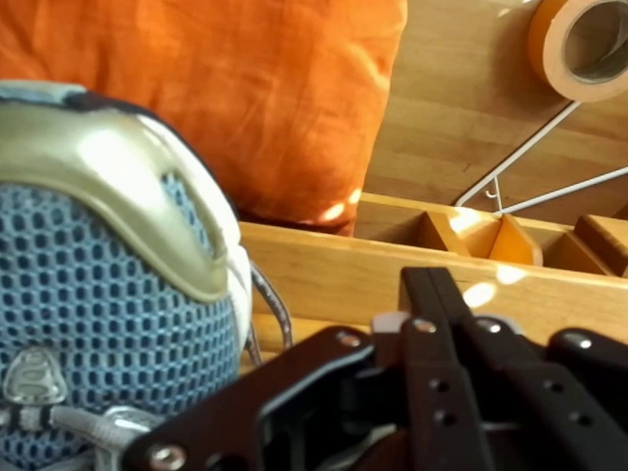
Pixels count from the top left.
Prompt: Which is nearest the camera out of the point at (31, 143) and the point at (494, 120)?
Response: The point at (31, 143)

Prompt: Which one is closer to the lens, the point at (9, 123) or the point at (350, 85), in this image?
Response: The point at (9, 123)

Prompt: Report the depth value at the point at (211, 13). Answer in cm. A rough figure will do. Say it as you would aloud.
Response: Thirty-two centimetres

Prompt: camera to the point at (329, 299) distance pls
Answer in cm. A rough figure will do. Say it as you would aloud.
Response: Twenty-five centimetres

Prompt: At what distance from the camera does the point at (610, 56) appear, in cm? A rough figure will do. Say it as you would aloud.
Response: Fifty-eight centimetres

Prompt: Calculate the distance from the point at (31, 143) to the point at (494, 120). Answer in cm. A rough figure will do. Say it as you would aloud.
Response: Fifty-eight centimetres

